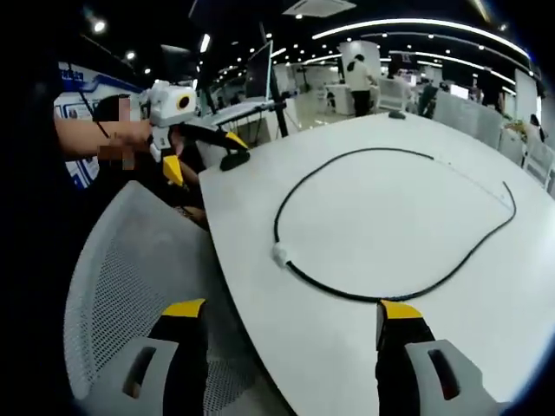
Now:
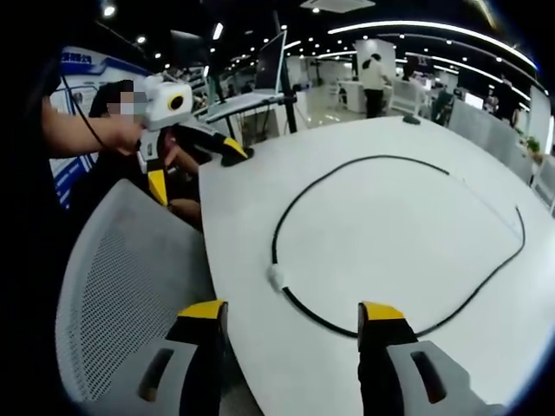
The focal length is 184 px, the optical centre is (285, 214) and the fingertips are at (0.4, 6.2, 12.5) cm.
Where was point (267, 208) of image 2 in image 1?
[266, 200]
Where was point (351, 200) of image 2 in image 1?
[344, 187]
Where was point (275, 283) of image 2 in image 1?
[279, 260]
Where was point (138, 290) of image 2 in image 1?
[150, 283]
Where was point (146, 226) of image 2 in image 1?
[155, 225]
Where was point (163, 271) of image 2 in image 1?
[173, 268]
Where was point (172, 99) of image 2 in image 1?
[179, 99]
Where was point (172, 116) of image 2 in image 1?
[179, 115]
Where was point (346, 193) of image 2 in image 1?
[339, 182]
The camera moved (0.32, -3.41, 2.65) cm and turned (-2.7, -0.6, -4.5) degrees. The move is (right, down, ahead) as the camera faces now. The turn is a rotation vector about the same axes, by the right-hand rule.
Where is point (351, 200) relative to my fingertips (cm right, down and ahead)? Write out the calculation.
In image 1: (344, 187)
Lens distortion: small
With the camera's turn undone = (344, 187) rotated by (2.7, 0.6, 4.5) degrees = (349, 183)
Shift in y = 183 - 200 = -17 px
Pixels from centre = 183 - 214 = -31 px
Depth = (focal length * move down - pixels from centre * move ahead) / shift = (184 * (-3.41) - (-31) * 2.65) / (-17) = (-627.44 - (-82.15)) / (-17) = -545.29 / (-17) = 32.1 cm
Right of the camera ~ 12.1 cm
Down from the camera ~ -2.6 cm
From the fingertips = (right, down, depth) - fingertips = (12.1, -2.6, 32.1) - (0.4, 6.2, 12.5) = (11.7, -8.8, 19.6) cm
Between the fingers? no
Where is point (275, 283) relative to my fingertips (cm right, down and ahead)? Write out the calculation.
In image 1: (279, 260)
Lens distortion: too large to triangulate
Depth by eye ~ 21.7 cm
Right of the camera ~ -1.3 cm
Down from the camera ~ 8.5 cm
From the fingertips = (right, down, depth) - fingertips = (-1.3, 8.5, 21.7) - (0.4, 6.2, 12.5) = (-1.7, 2.3, 9.2) cm
Between the fingers? no
